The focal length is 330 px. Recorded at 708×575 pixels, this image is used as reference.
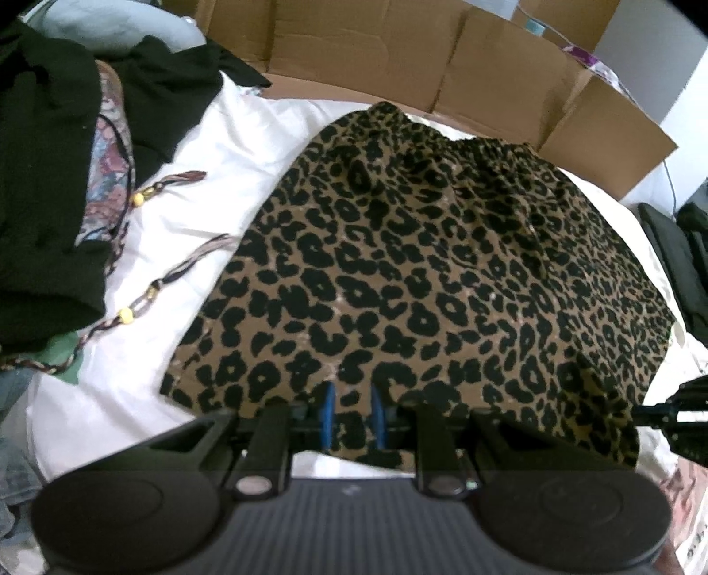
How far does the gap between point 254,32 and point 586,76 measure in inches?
23.84

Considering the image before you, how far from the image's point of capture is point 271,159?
0.294m

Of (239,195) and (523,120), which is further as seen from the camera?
(523,120)

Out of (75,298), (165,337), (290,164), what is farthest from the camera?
(290,164)

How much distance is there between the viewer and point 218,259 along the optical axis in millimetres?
231

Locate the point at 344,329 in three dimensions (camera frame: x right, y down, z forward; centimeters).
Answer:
(-0.7, 1.7, 22.3)

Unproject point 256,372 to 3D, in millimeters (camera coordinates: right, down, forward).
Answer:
(-62, 43, 197)

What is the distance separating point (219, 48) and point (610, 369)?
1.841ft

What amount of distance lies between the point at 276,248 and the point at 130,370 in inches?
5.57

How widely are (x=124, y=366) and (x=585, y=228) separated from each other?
1.805 ft

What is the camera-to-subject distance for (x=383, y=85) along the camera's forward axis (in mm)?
496

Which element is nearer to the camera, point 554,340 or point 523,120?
point 554,340

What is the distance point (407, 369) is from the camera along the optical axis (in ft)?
0.695

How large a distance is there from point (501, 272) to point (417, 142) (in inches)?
7.72

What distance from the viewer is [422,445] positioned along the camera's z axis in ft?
0.244

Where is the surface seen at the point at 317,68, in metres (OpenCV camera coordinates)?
(-0.068, -0.426, 0.472)

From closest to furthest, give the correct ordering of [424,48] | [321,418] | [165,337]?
[321,418] → [165,337] → [424,48]

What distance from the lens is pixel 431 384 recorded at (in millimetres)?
211

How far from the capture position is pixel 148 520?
0.132 ft

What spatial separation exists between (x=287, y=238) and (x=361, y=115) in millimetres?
206

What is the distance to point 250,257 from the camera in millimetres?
232

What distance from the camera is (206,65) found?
25.4 cm

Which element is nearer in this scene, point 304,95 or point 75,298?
point 75,298
